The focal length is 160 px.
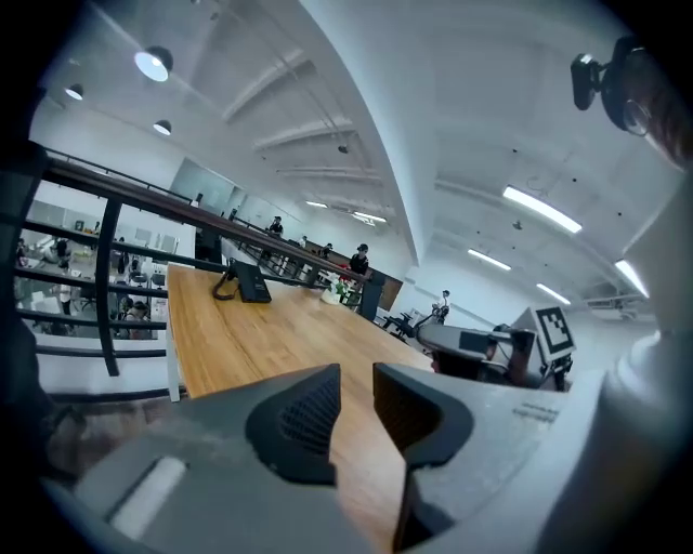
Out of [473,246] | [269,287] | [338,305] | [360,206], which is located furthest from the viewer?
[360,206]

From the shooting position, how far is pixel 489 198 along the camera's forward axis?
7.409 feet

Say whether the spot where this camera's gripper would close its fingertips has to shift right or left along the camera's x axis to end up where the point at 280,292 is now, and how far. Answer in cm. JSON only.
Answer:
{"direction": "left", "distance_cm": 36.5}

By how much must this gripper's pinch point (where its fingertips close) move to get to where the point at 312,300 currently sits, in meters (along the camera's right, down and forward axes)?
(-0.225, 0.071, 0.832)

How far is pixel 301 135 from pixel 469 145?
3492 mm

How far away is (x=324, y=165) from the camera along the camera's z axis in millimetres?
4113

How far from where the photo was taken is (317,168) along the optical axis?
428.4cm

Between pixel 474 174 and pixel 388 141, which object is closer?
pixel 388 141

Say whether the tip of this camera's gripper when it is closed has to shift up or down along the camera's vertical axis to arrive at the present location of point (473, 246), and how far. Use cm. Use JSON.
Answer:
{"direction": "up", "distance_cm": 100.4}

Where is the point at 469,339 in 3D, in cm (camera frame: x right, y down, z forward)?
(13.3, 6.7, 15.2)

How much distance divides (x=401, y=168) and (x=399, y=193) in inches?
12.12

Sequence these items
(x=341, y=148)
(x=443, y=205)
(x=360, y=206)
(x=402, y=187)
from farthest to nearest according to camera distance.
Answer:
(x=360, y=206) > (x=443, y=205) > (x=341, y=148) > (x=402, y=187)

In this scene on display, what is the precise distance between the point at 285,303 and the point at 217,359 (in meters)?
0.462

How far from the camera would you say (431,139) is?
1.849 m

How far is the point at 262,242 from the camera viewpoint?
2.745ft

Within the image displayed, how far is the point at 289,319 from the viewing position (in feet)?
1.903

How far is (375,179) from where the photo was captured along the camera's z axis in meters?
3.634

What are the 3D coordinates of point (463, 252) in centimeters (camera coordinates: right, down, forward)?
(352.8, -81.8, 441.1)

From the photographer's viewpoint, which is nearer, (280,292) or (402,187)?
(280,292)

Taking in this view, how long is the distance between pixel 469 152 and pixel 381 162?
1713mm

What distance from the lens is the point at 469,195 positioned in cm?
254.0

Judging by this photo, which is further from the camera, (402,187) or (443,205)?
(443,205)

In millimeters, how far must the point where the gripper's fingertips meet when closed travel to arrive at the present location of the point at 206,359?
321

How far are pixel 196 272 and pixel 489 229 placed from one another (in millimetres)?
4775

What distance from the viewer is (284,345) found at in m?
0.416

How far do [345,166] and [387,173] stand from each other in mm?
2897

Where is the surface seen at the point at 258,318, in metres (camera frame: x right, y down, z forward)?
(-0.292, 0.127, 0.477)
